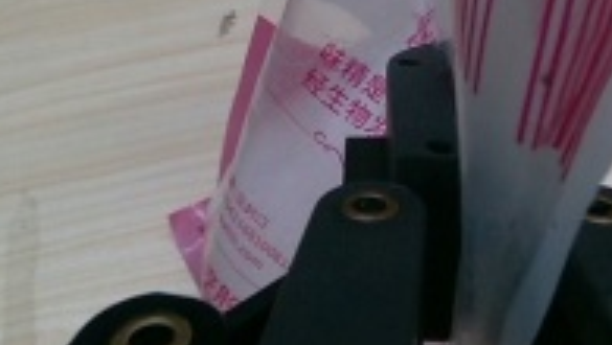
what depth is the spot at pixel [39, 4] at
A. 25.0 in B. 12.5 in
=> B
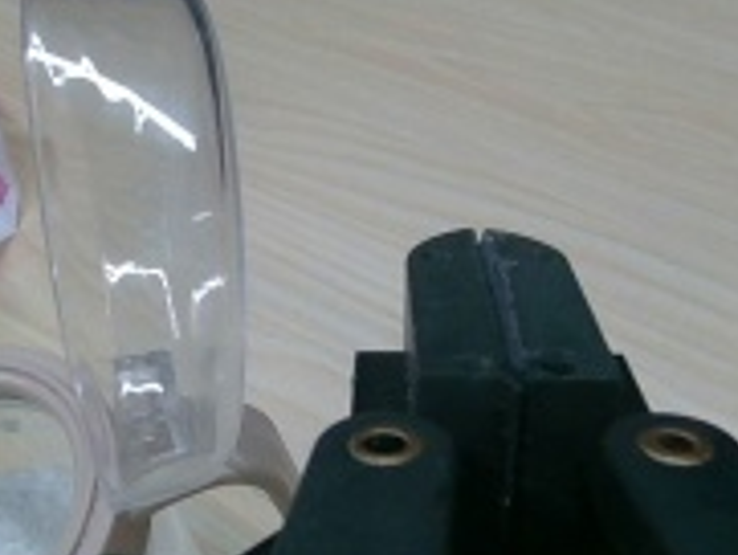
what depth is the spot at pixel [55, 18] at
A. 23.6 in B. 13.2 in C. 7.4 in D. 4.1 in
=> D
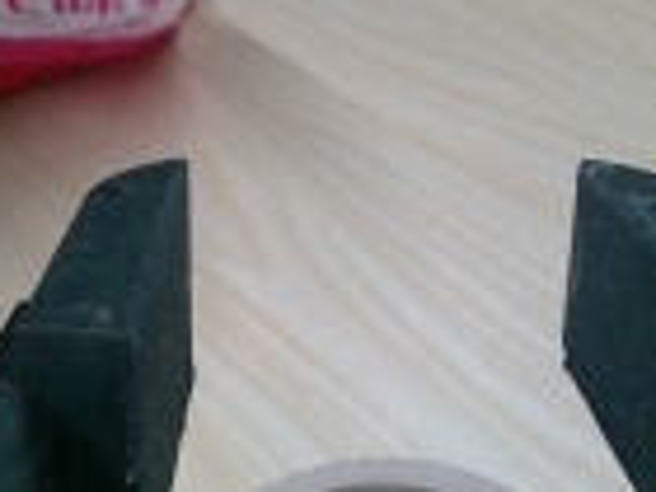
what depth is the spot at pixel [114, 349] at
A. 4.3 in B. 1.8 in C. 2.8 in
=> C
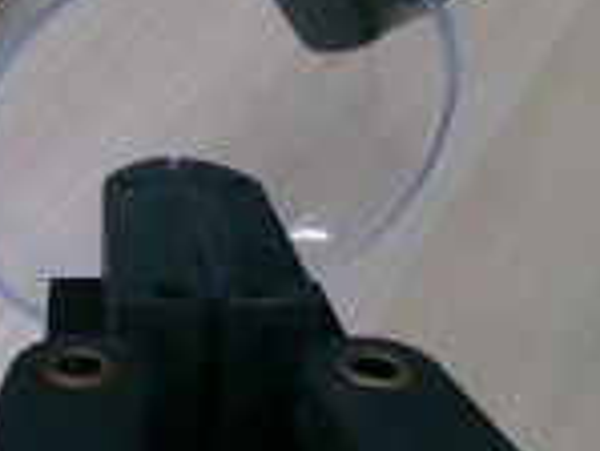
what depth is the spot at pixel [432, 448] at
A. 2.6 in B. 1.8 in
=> A
